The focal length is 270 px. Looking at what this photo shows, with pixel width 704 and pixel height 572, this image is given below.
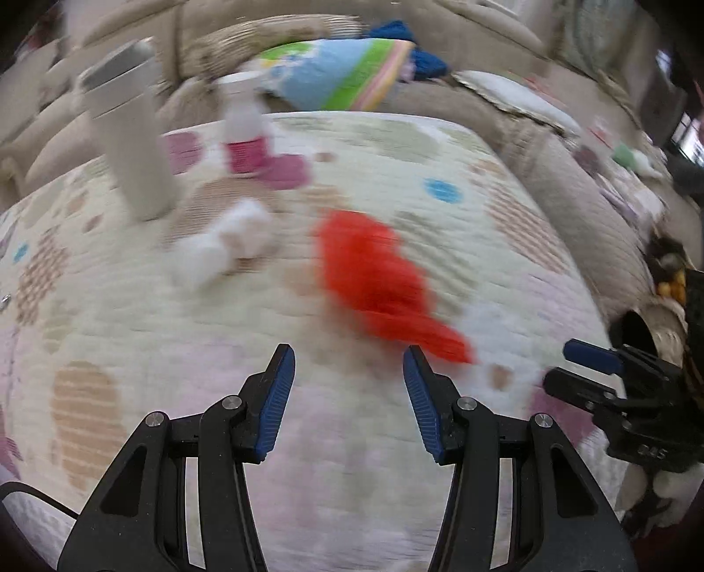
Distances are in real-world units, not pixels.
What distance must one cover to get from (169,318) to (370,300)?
0.480ft

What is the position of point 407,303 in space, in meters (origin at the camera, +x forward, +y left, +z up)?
(0.153, -0.034, -0.009)

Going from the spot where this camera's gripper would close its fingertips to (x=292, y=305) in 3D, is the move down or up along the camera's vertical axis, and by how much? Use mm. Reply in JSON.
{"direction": "up", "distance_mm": 22}

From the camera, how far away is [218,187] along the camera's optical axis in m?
0.243

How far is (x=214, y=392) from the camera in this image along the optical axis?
0.491 feet

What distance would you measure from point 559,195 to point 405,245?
877 millimetres

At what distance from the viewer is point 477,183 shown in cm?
30.1

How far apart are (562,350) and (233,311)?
27.2 cm

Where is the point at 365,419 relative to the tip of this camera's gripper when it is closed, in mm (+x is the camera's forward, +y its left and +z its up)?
(24, -11, -46)

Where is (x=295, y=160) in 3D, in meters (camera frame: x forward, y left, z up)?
(0.275, 0.059, 0.142)

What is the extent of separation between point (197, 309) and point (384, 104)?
2.834ft

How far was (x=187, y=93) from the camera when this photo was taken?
617 mm

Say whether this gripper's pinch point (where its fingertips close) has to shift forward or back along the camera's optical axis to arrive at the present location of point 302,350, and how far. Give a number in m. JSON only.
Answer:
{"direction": "forward", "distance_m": 0.042}

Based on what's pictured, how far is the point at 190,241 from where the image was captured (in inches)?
6.67

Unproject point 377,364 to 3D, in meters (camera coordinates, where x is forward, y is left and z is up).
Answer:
(0.173, -0.019, -0.050)

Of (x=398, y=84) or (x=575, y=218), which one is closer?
(x=575, y=218)

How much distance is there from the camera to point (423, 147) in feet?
1.077

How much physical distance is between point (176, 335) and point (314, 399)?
10.8 centimetres

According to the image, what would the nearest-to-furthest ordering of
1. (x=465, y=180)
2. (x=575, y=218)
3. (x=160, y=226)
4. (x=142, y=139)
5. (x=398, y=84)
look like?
1. (x=142, y=139)
2. (x=160, y=226)
3. (x=465, y=180)
4. (x=575, y=218)
5. (x=398, y=84)

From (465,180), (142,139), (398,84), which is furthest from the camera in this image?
(398,84)

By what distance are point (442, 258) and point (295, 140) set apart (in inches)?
8.99

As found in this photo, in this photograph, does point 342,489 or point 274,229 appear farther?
point 274,229

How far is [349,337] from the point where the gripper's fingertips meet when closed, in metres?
0.050

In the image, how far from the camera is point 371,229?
0.161 metres

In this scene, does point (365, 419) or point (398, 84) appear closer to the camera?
point (365, 419)

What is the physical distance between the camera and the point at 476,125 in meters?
0.825

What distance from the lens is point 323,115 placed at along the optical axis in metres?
0.344
